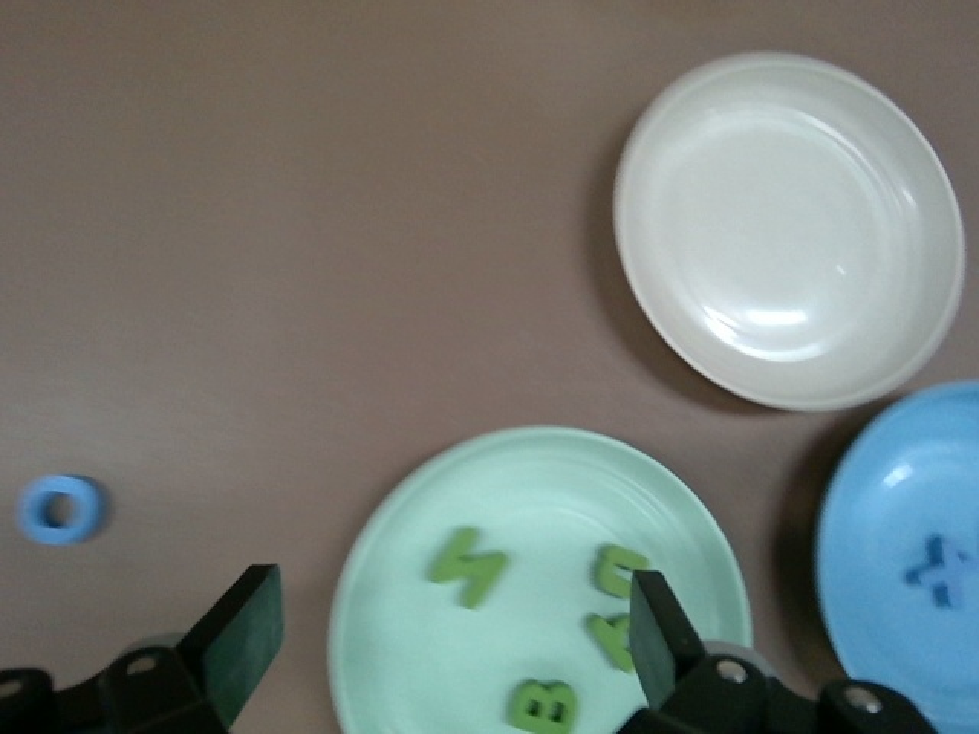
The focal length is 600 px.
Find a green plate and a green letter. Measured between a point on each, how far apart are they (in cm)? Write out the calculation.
Green plate: pixel (422, 664), depth ≈ 28.3 cm
Green letter: pixel (484, 566), depth ≈ 29.1 cm
Difference across the image ≈ 5.3 cm
Depth difference = 29.1 − 28.3 = 0.8 cm
Straight-line distance = √(difference across the image² + depth difference²) = √(5.3² + 0.8²) = 5.4 cm
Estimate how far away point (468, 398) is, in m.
0.31
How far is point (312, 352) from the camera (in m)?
0.30
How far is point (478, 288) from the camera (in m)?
0.32
